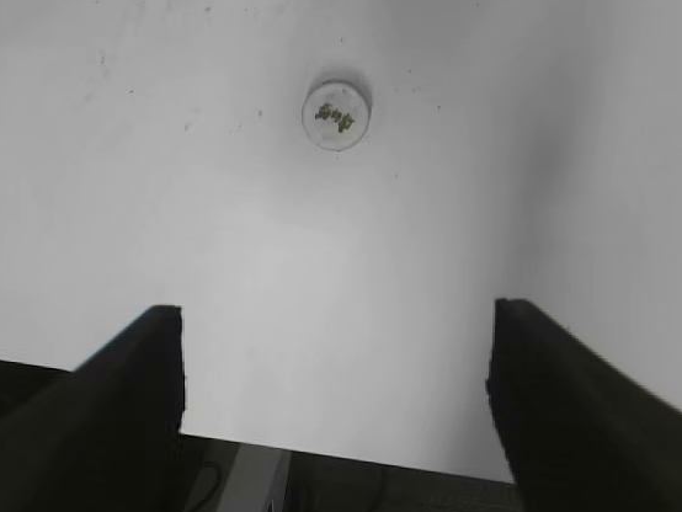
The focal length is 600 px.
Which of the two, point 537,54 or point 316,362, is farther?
point 316,362

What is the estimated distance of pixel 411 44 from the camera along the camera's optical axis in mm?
253

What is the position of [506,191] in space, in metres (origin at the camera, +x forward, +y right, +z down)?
(0.269, 0.074, -0.029)

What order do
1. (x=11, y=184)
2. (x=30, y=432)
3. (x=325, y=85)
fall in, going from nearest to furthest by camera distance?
(x=30, y=432), (x=325, y=85), (x=11, y=184)

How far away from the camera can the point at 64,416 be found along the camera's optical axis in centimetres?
8.1

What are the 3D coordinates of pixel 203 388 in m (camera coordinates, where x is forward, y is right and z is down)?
(0.301, -0.067, 0.064)

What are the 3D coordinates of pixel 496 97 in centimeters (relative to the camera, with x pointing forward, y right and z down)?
(25.8, 6.7, -6.8)

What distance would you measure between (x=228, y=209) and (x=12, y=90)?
0.106 m

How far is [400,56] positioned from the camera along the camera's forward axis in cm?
25.5

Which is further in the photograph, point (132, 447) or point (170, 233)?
point (170, 233)

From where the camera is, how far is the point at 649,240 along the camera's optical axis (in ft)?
0.896

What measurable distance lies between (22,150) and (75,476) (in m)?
0.236

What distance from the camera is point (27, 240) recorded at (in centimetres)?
28.3

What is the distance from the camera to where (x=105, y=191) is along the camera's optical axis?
27.5 centimetres

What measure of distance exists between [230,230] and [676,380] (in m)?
0.222

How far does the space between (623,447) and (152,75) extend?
0.242m

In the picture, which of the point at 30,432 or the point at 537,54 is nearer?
the point at 30,432

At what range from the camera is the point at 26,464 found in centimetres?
7.0

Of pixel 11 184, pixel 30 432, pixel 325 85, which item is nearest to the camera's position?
pixel 30 432

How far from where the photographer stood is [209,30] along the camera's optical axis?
0.835 ft

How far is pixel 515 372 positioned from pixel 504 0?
0.630ft

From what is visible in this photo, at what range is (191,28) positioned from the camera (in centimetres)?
25.5
